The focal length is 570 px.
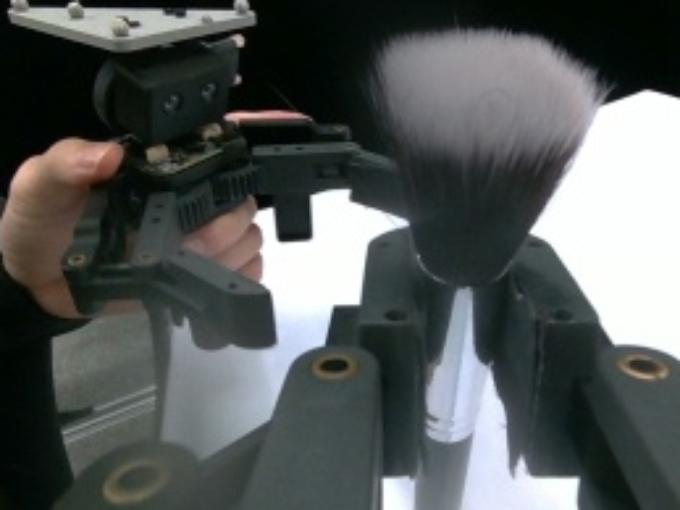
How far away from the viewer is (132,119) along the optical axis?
230 millimetres

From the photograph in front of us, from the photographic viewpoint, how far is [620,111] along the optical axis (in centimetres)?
54.3

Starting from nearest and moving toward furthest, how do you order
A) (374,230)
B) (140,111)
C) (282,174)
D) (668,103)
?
(140,111), (282,174), (374,230), (668,103)

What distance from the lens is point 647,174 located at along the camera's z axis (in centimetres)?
42.8

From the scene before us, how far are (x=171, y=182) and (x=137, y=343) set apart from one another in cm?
163.8

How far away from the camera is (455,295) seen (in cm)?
8.2

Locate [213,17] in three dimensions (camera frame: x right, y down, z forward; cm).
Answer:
(-4.9, -9.4, 23.0)

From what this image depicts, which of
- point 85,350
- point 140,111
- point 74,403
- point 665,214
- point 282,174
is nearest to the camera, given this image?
point 140,111

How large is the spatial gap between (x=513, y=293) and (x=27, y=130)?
3.204 feet

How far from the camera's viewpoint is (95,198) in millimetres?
225

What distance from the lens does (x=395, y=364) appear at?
0.075 meters

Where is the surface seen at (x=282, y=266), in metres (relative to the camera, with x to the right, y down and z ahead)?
(-0.044, 0.009, 0.459)

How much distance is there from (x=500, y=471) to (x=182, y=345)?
0.237m

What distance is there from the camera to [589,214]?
0.403 meters

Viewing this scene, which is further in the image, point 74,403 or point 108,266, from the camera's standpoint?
point 74,403

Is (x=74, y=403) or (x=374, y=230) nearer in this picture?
(x=374, y=230)

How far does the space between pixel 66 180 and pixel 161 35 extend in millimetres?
69

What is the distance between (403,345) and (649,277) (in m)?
0.313

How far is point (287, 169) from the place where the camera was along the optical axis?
0.261 meters

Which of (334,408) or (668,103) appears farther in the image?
(668,103)

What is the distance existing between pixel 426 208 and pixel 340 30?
0.784 metres

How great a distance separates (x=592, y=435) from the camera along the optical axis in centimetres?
7.0

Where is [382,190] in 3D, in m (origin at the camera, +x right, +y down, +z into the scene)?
(0.020, -0.030, 0.260)
